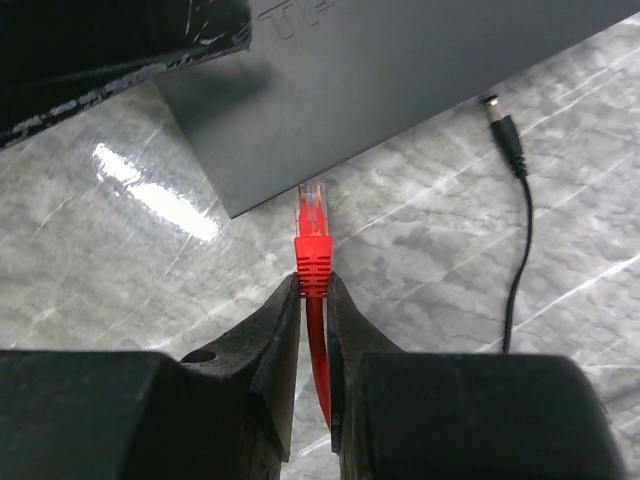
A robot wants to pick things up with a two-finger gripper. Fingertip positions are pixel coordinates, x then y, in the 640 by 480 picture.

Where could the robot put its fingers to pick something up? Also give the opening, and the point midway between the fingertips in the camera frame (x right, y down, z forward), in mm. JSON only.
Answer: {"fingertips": [[471, 158], [537, 126]], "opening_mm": 30, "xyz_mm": [72, -39, 160]}

